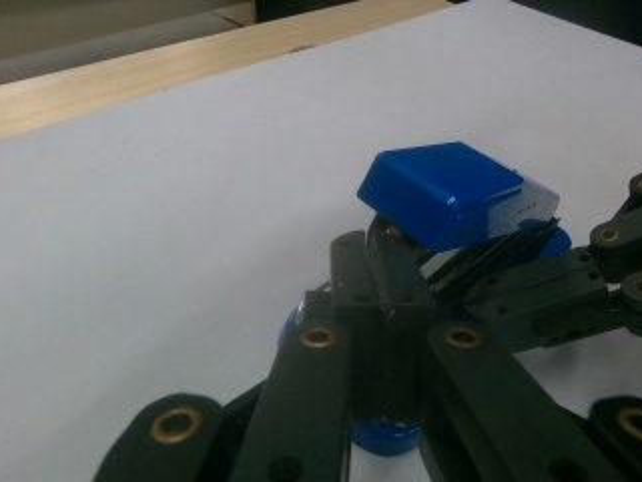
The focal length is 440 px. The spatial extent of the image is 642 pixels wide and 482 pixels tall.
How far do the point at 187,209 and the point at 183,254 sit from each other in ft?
0.09

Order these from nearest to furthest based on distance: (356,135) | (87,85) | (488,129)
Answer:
(356,135), (488,129), (87,85)

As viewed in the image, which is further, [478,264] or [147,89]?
[147,89]

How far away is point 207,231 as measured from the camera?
186mm

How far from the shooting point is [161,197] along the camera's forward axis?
0.20 metres

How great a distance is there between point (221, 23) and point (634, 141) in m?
1.46

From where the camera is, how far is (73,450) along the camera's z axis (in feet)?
0.40

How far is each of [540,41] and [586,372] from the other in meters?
0.34

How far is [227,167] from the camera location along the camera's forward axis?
0.22 m

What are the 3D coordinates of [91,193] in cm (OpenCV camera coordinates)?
(-10.3, -2.1, 19.4)

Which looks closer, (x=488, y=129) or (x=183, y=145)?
(x=183, y=145)

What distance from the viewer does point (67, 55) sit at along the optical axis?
1.20 meters

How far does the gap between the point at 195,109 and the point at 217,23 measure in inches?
54.87

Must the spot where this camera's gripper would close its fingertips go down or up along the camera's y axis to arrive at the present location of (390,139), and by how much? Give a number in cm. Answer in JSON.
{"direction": "up", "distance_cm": 6.6}

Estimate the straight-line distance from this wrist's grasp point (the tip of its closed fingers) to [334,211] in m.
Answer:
0.09

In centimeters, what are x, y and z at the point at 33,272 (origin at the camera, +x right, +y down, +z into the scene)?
(-10.8, 1.2, 16.2)

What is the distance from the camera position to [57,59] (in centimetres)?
119.2

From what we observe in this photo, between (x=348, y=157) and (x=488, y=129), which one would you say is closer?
(x=348, y=157)

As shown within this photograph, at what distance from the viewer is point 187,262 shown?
173 mm

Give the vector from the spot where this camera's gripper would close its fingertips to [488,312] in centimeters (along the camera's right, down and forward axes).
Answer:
(3.9, 1.4, 1.5)

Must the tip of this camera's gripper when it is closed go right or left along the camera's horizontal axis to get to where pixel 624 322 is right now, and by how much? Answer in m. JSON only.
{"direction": "right", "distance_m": 0.076}

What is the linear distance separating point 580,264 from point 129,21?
1.47 meters

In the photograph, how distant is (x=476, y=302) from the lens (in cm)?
12.9

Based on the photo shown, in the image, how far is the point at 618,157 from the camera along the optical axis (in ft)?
0.86

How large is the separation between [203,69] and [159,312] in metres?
0.24

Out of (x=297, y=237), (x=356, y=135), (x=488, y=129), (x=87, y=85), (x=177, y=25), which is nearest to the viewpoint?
(x=297, y=237)

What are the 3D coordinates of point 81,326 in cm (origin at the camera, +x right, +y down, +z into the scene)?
(-8.2, 2.9, 14.9)
